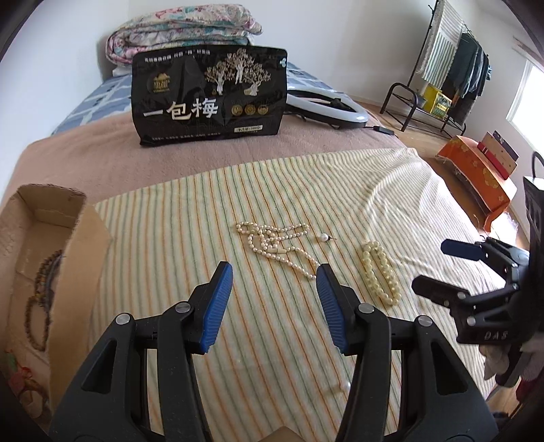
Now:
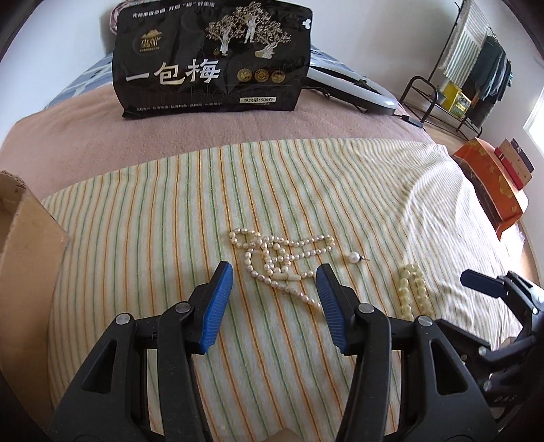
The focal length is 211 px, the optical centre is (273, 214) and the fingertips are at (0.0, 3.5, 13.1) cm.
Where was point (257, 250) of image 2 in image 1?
[255, 235]
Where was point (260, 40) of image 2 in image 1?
[247, 80]
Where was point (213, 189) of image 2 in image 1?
[222, 198]
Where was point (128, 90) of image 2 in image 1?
[145, 123]
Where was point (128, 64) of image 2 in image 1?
[144, 102]
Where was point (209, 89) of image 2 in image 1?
[210, 122]
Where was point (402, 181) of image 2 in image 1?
[366, 182]
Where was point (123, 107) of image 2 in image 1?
[140, 136]
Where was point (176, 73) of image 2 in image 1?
[184, 110]
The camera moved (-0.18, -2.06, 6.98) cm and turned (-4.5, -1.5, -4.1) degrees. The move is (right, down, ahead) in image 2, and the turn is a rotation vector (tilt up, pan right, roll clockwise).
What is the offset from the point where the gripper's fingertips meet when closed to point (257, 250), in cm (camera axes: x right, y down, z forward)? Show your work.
Same point in image 1: (255, 235)
Lens distortion: small
With the camera's turn undone = (255, 235) rotated by (4.5, 1.5, 4.1) degrees = (260, 217)
Disparity in y = 217 − 250 = -33 px
Pixels from centre = 217 − 214 = 3 px
Depth = (focal length × move down − pixels from centre × move ahead) / disparity = (211 × (-2.06) − 3 × 6.98) / (-33) = (-434.66 − 20.94) / (-33) = -455.6 / (-33) = 13.8 cm
Right of the camera = (x − centre x) × depth / focal length = (257 − 273) × 13.8 / 211 = -1.0 cm
Down from the camera = (y − centre y) × depth / focal length = (250 − 214) × 13.8 / 211 = 2.4 cm
From the fingertips = (right, down, depth) − fingertips = (-1.0, 2.4, 13.8) − (0.0, 3.5, 13.1) = (-1.0, -1.1, 0.7) cm
Would the fingertips close on that exact spot? maybe
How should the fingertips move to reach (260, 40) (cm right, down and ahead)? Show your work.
Same point in image 1: (247, 80)
Lens distortion: too large to triangulate
Depth by eye ≈ 18.0 cm
Right of the camera ≈ -1.4 cm
Down from the camera ≈ -20.2 cm
From the fingertips = (right, down, depth) − fingertips = (-1.4, -20.2, 18.0) − (0.0, 3.5, 13.1) = (-1.4, -23.7, 4.9) cm
Would the fingertips close on that exact spot? no
